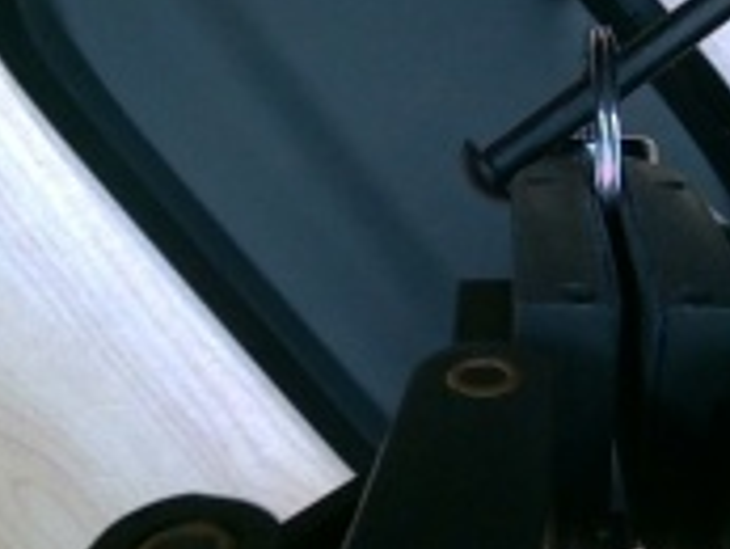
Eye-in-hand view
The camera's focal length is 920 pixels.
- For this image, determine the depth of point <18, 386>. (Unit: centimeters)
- ~31.2 cm
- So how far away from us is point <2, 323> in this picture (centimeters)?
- ~31.0 cm
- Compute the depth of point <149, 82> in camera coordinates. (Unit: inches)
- ~11.6 in
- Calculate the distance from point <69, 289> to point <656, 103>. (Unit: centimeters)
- ~19.2 cm
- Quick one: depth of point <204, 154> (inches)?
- ~11.6 in
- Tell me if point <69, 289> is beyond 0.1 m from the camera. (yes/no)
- Yes
